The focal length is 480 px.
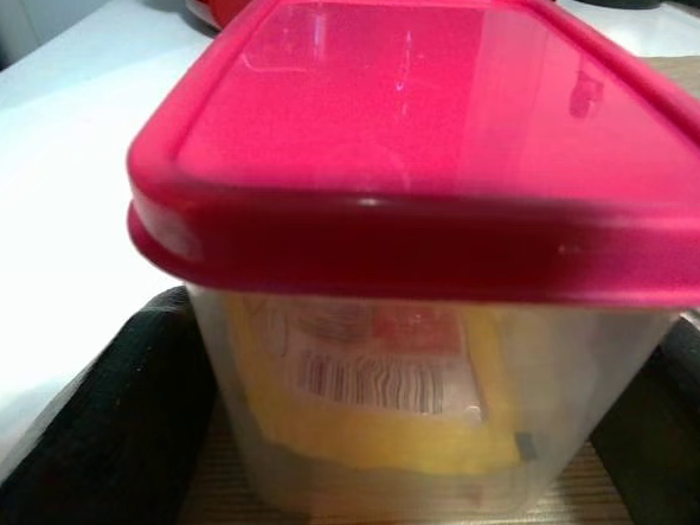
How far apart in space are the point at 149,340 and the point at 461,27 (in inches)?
2.76

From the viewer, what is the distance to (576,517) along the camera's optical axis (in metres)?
0.08

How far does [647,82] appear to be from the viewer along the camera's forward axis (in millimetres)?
61

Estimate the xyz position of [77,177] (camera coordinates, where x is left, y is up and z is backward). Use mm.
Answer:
(89, 28, -157)

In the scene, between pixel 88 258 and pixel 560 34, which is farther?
pixel 88 258

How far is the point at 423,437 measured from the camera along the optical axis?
67 mm

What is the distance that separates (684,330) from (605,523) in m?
0.03

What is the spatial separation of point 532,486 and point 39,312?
106 mm

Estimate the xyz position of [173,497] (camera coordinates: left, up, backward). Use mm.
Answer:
(26, -35, -72)

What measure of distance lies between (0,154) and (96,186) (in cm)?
4.5

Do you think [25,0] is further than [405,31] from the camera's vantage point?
Yes

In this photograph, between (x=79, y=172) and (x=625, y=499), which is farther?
(x=79, y=172)

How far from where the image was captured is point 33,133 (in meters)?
0.18

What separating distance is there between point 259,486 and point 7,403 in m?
0.05

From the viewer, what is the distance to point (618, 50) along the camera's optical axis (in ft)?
0.22

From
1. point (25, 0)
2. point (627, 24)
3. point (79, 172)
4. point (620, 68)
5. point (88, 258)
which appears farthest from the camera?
point (25, 0)

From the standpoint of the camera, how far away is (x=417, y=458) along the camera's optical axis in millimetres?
70

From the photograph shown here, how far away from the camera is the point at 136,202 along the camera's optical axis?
0.05 m

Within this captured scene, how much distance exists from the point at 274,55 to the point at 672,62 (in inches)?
11.50

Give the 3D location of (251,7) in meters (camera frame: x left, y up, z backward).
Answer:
(0.018, 0.046, -0.085)

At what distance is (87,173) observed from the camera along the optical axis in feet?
0.52

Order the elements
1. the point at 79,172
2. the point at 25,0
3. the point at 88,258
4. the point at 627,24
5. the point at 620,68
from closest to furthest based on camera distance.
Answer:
the point at 620,68
the point at 88,258
the point at 79,172
the point at 627,24
the point at 25,0

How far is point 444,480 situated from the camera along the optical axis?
0.07 metres
